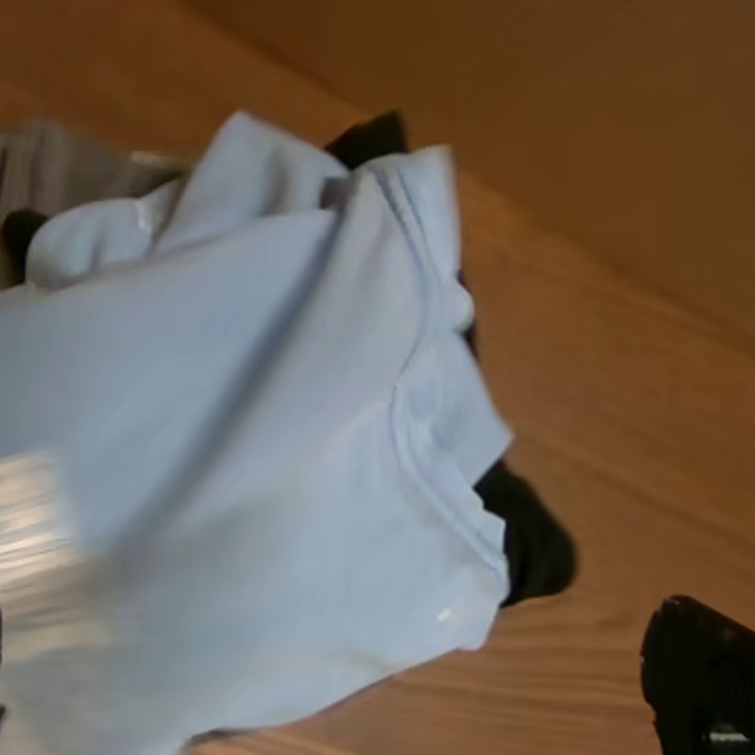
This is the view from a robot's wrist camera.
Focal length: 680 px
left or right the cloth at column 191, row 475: left
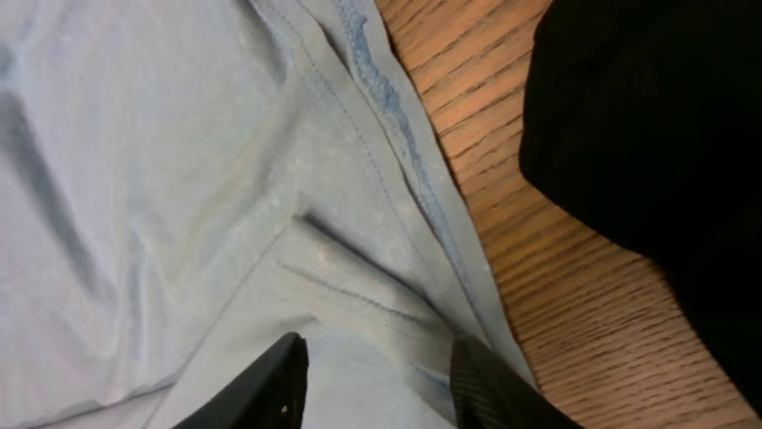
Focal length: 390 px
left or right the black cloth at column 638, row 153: right
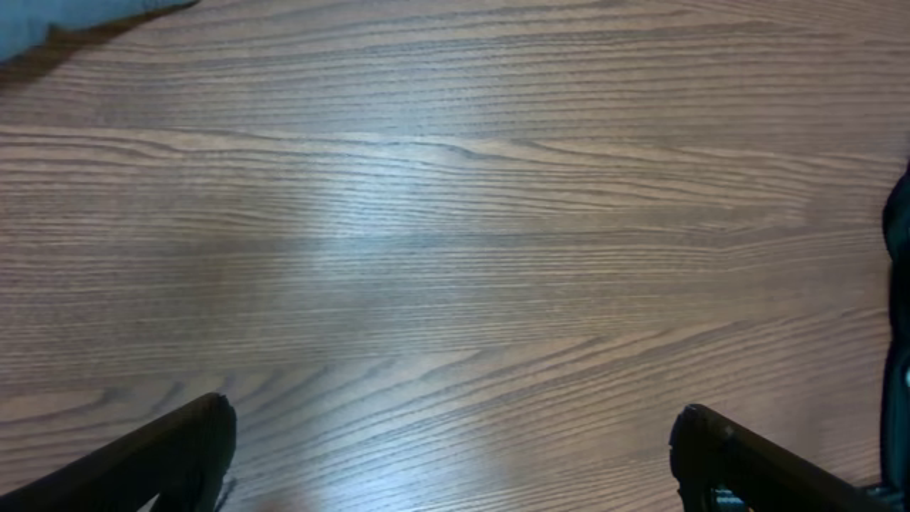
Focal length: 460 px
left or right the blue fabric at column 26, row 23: left
